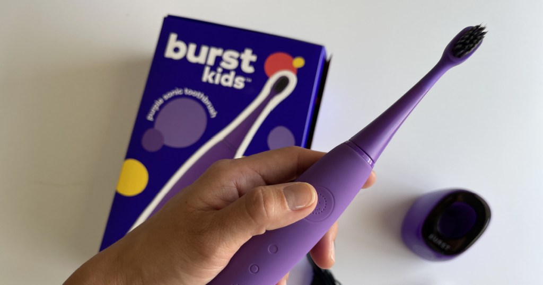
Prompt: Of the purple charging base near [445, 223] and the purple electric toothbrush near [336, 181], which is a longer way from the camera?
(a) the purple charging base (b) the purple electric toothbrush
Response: (a) the purple charging base

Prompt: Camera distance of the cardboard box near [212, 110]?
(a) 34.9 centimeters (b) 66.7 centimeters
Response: (a) 34.9 centimeters

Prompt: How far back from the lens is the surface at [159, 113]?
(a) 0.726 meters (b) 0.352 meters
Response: (b) 0.352 meters

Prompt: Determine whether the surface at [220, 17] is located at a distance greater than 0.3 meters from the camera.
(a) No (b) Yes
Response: (b) Yes

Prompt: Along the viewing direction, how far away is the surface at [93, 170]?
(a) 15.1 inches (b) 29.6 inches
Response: (a) 15.1 inches

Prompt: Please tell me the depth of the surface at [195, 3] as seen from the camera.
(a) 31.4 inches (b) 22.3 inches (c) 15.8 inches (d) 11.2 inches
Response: (c) 15.8 inches

